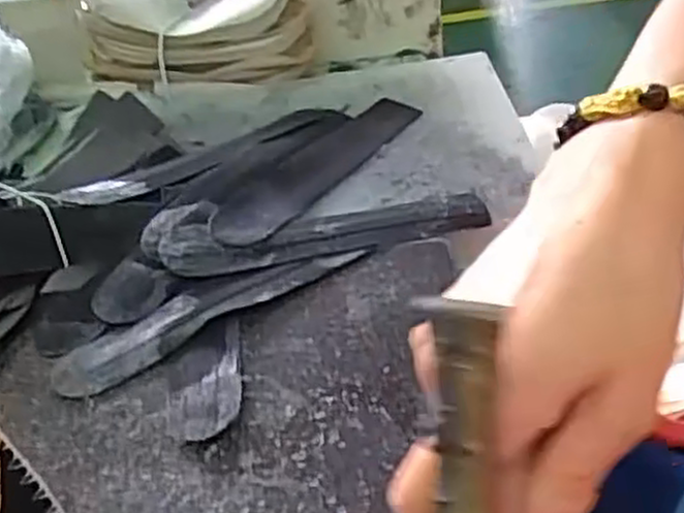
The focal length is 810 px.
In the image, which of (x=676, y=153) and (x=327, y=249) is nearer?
(x=676, y=153)

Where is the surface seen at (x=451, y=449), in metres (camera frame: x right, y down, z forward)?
(0.028, 0.049, 0.205)

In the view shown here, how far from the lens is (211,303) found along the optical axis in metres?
0.40

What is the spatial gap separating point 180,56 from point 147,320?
241mm

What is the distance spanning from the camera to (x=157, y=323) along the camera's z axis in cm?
40.0

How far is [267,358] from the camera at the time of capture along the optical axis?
0.38 metres

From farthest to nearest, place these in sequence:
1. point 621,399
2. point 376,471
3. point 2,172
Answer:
point 2,172 → point 376,471 → point 621,399

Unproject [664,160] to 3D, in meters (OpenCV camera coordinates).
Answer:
(0.098, -0.029, 0.248)

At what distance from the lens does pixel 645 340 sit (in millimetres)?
222

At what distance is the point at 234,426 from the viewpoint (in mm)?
348

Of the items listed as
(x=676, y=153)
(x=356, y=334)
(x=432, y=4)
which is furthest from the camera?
(x=432, y=4)

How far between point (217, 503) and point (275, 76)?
0.35 m

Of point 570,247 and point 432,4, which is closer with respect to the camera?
point 570,247

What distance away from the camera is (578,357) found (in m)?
0.22

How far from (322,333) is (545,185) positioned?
15.3 cm

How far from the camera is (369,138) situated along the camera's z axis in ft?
1.68

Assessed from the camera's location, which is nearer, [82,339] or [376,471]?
[376,471]

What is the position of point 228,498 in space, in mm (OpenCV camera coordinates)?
(-46, 98, 327)

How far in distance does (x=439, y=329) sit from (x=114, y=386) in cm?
22.6

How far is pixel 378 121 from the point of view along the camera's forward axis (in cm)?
52.6

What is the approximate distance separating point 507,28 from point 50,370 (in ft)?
6.96

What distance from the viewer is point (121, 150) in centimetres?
49.7

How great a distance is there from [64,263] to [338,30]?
0.30m
